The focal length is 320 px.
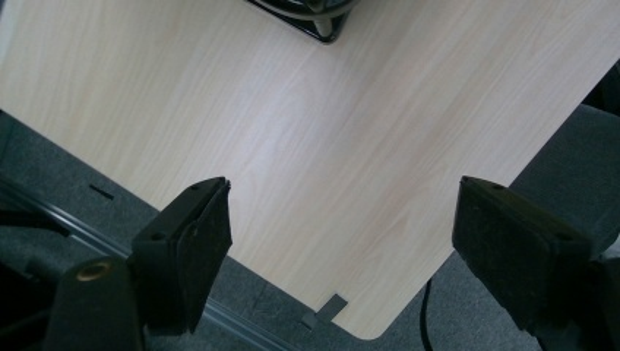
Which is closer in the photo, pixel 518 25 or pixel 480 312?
pixel 518 25

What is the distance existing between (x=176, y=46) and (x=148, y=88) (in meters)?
0.060

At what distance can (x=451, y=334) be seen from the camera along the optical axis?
43.86 inches

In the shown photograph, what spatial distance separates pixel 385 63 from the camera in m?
0.339

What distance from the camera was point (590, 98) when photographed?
48.8 centimetres

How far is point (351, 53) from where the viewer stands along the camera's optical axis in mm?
339

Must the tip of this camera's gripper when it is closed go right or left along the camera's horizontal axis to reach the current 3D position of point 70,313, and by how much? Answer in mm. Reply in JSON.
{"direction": "left", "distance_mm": 49}

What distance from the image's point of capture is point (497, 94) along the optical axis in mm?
333

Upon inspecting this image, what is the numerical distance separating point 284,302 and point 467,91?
95.1cm

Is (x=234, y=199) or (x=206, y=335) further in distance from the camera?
(x=206, y=335)

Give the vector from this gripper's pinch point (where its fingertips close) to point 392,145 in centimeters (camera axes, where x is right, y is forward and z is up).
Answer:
(8.3, 24.4, 4.1)

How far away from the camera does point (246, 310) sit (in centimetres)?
111.1

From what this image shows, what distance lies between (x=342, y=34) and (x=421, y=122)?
5.01 inches

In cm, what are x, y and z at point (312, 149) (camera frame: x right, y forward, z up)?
(0.2, 36.8, 3.0)

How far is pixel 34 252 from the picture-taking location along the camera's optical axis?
3.873 ft

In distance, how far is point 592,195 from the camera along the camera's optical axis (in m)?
0.407

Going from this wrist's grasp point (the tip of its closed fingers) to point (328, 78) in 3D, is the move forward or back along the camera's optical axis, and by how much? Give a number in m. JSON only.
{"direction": "forward", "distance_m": 0.235}

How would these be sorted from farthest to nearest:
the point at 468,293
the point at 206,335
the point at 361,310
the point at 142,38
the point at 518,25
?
the point at 206,335
the point at 468,293
the point at 361,310
the point at 142,38
the point at 518,25

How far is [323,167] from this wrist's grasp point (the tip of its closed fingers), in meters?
0.259

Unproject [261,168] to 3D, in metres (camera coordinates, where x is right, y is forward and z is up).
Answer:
(-0.059, 0.380, 0.008)

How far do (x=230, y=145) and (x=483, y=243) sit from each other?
0.328 metres

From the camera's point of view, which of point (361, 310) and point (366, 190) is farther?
point (361, 310)

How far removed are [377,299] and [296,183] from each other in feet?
0.595

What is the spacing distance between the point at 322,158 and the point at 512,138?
208mm

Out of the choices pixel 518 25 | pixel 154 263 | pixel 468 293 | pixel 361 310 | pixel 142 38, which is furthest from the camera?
pixel 468 293

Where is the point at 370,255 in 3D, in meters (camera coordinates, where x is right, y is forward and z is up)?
(0.074, 0.390, -0.098)

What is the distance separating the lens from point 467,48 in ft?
1.071
